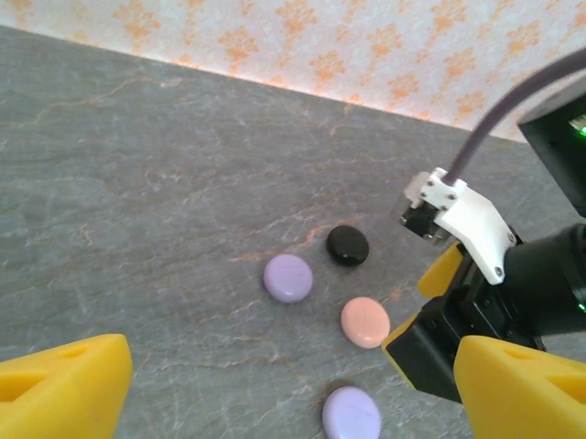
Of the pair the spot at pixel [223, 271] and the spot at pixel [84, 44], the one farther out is the spot at pixel [84, 44].
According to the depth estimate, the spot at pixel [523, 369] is 2.7 in from the camera.
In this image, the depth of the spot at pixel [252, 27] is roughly 20.2 in.
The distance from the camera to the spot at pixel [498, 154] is 25.7 in.
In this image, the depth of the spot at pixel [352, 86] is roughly 23.8 in.
